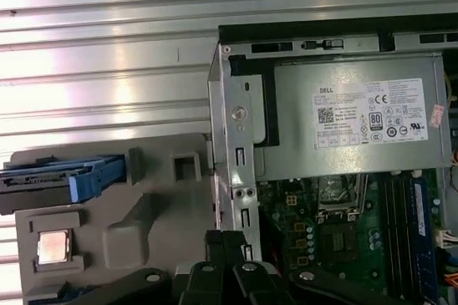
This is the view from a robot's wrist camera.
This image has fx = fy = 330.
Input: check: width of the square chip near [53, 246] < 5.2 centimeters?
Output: Yes.
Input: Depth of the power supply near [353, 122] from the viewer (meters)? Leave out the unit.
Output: 0.22
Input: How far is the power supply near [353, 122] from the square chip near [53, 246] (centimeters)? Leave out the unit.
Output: 32
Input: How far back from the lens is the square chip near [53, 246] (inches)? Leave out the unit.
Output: 14
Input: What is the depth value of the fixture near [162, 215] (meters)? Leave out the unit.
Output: 0.37
